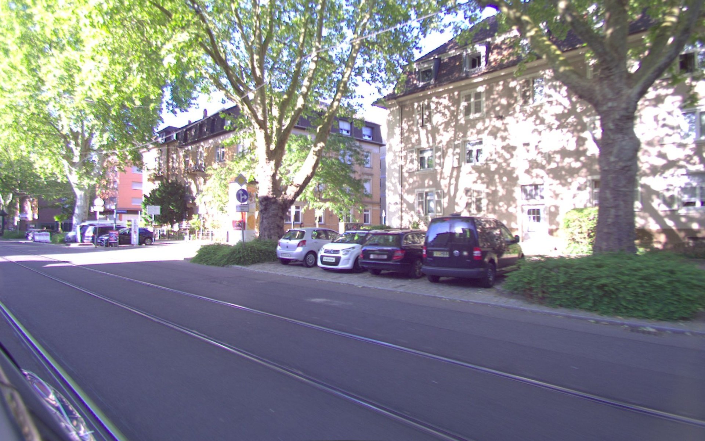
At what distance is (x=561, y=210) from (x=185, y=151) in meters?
44.0

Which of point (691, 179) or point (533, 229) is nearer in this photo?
point (691, 179)

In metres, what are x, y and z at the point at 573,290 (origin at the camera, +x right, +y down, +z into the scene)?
(4.47, 1.37, 7.23)

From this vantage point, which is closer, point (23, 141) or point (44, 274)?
point (44, 274)

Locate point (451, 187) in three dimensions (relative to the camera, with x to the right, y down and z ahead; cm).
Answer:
(662, -197, 2320)

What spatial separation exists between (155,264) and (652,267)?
56.0 feet

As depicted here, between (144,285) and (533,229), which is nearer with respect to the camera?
(144,285)

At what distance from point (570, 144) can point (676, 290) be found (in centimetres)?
1486

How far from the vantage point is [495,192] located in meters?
21.4

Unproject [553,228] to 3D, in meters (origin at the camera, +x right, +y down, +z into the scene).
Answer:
(10.88, 0.48, 19.35)

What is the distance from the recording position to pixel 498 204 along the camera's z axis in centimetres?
2128

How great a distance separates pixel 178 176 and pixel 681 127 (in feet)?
163

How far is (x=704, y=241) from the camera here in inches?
620

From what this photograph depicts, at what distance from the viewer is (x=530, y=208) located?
20385 millimetres

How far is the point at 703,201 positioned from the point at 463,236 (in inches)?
558

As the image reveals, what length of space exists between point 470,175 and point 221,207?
23046 millimetres

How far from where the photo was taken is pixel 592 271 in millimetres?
7272

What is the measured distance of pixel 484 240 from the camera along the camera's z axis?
8974 millimetres

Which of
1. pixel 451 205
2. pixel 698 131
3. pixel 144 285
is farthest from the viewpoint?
pixel 451 205

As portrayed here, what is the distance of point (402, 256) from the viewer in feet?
33.8

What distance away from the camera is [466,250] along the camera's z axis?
9017mm

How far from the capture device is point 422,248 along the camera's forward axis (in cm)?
960

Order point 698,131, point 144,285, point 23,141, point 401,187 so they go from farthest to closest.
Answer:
point 23,141 > point 401,187 > point 698,131 > point 144,285
